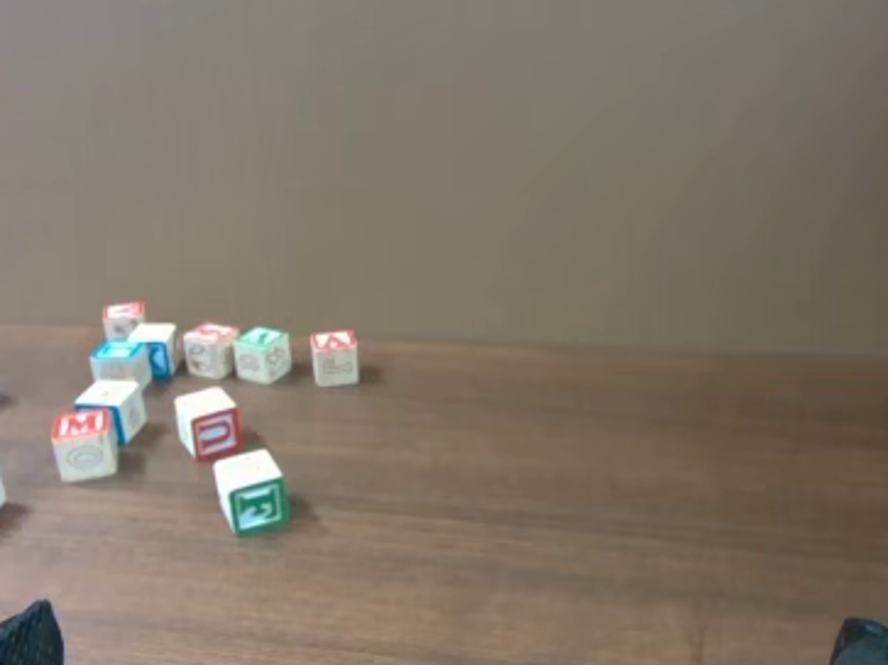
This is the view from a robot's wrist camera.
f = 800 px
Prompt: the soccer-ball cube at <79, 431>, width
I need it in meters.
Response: 0.034

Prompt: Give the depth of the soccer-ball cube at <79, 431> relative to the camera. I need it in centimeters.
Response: 45.6

